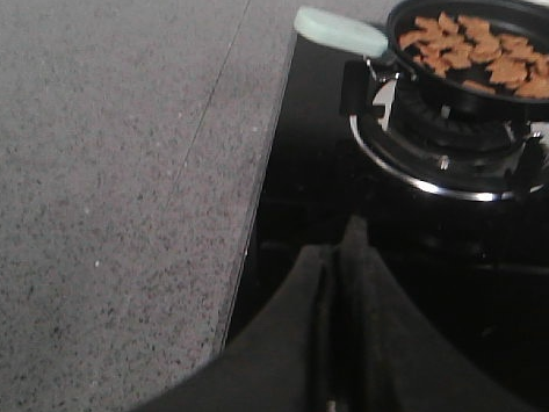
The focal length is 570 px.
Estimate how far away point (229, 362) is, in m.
0.074
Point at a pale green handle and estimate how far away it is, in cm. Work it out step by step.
Location: (339, 28)
Endpoints: (294, 20), (388, 46)
Size in the image = sqrt((388 - 294)**2 + (46 - 20)**2) = 98 px
Actual size ~ 6.5 cm
Depth = focal length * actual size / size in the image = 570 * 6.5 / 98 = 37.8 cm
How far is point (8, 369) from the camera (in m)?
0.296
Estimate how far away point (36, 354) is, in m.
0.303
